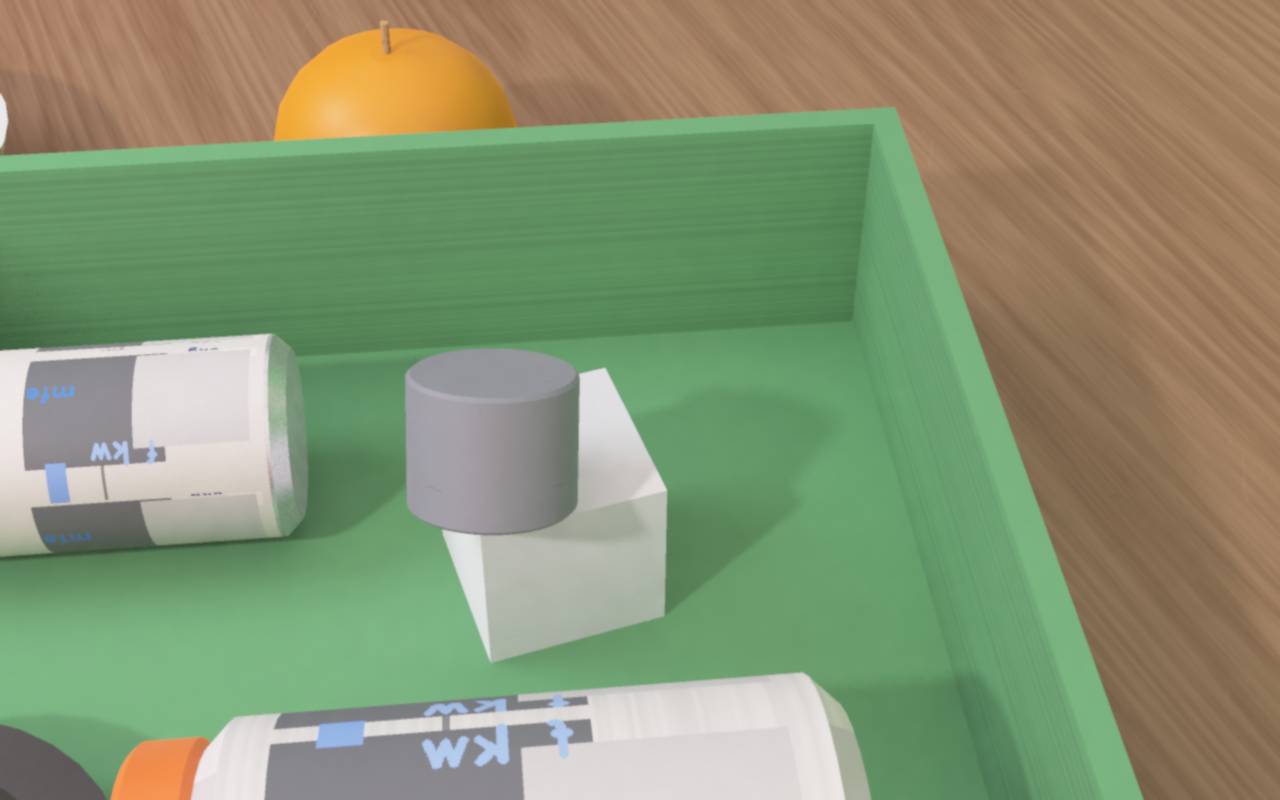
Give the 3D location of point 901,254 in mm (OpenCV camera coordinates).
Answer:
(69, -38, 481)

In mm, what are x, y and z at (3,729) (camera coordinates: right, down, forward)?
(-144, 74, 412)

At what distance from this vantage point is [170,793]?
0.334 meters

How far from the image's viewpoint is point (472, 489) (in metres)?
0.400

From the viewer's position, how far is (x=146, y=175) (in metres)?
0.492

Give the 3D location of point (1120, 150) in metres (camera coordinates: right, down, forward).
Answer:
(0.164, -0.085, 0.624)

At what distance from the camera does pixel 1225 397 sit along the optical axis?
0.534 metres

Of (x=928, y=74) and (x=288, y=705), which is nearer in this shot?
(x=288, y=705)

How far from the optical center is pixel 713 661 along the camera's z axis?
0.458m

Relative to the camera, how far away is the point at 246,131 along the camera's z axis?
0.630 meters

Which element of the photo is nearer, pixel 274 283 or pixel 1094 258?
pixel 274 283

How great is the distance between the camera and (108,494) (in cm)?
45.2

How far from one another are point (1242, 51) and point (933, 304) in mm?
286

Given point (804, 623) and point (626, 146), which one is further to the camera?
point (626, 146)

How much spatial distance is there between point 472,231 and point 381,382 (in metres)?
0.054

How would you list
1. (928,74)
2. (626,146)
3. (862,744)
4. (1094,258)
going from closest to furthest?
(862,744), (626,146), (1094,258), (928,74)

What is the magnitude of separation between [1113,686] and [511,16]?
35.6cm

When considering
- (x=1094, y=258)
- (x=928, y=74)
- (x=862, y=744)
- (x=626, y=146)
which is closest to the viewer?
(x=862, y=744)

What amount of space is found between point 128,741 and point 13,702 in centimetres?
3.3

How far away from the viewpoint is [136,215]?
1.641 ft

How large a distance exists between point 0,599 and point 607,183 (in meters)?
0.196

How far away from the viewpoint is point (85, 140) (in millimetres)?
626

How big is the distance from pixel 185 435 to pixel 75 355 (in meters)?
0.039
